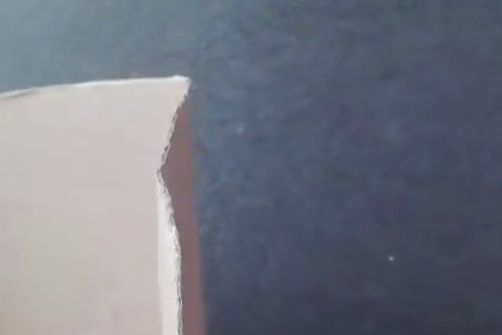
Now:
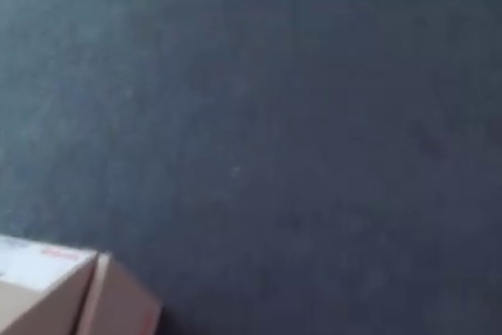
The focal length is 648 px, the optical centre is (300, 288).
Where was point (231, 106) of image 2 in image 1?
[382, 161]
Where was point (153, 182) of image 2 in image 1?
[281, 264]
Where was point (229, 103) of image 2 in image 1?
[379, 156]
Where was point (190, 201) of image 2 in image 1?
[333, 296]
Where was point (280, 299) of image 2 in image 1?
out of view
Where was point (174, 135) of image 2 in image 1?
[307, 198]
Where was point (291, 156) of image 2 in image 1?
[464, 242]
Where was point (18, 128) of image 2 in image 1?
hidden
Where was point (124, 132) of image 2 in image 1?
[237, 186]
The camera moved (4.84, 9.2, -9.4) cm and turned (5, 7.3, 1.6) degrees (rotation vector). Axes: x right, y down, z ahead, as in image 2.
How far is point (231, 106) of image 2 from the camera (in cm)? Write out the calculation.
Same point in image 1: (382, 161)
Lens distortion: too large to triangulate
Estimated depth ≈ 44.9 cm
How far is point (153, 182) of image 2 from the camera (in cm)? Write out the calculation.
Same point in image 1: (281, 264)
Lens distortion: too large to triangulate
Estimated depth ≈ 43.5 cm
